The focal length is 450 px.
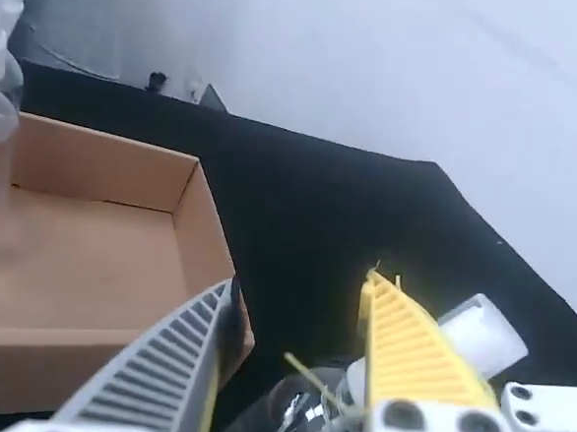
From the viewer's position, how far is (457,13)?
0.74 meters

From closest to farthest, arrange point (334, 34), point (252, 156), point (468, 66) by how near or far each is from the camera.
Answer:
point (252, 156), point (468, 66), point (334, 34)

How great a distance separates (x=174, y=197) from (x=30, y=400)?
166 millimetres

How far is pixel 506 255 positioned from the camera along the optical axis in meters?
0.57

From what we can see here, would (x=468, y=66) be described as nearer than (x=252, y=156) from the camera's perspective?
No

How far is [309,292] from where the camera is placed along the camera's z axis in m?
0.33

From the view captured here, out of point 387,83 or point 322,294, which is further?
point 387,83

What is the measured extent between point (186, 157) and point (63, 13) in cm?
41.9

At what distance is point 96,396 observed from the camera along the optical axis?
0.08 meters

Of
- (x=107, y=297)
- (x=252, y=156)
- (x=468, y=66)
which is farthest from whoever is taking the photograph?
(x=468, y=66)

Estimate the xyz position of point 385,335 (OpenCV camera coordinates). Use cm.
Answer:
(2.2, 2.7, 10.2)

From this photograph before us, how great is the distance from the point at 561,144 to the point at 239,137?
43.8 cm

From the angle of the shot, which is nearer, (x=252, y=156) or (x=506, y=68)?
(x=252, y=156)

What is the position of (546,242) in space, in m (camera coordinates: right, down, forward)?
(0.346, 0.036, 0.604)

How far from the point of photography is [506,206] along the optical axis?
64.9 cm

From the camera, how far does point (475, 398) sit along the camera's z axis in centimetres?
8.2

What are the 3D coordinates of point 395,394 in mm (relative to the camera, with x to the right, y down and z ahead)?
(20, 33, 85)

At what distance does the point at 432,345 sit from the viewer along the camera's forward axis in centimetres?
9.6

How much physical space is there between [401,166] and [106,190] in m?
0.42

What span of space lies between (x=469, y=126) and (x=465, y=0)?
212 millimetres

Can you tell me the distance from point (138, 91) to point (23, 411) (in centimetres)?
31.5

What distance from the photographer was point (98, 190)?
30.6 cm

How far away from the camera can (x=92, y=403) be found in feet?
0.26
